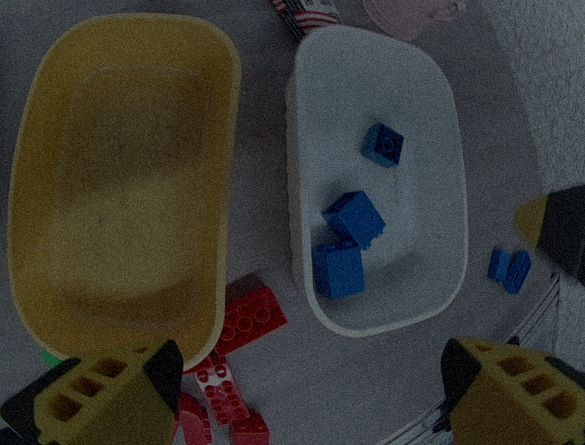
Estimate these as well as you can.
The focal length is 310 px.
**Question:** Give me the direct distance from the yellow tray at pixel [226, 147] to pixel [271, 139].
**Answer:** 8.5 centimetres

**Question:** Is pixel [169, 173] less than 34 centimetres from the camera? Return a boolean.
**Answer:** True

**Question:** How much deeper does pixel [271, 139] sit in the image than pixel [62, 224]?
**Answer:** 7.3 centimetres

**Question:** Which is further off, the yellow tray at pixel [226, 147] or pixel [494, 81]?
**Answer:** Pixel [494, 81]

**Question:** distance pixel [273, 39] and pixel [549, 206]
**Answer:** 27.4 centimetres

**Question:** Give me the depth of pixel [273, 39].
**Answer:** 26.4 centimetres

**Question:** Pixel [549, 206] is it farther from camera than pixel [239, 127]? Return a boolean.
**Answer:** False

